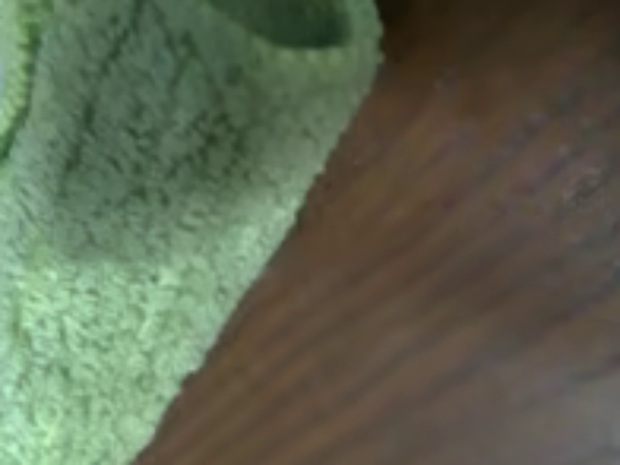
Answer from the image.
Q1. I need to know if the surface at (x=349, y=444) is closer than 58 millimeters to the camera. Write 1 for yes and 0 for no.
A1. 0

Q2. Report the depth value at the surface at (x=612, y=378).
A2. 11.5 centimeters

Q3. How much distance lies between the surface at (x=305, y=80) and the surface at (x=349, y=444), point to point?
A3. 5.7 centimeters

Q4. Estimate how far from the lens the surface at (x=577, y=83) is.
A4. 10.7 centimeters

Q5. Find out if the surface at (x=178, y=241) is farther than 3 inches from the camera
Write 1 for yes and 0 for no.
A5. 1

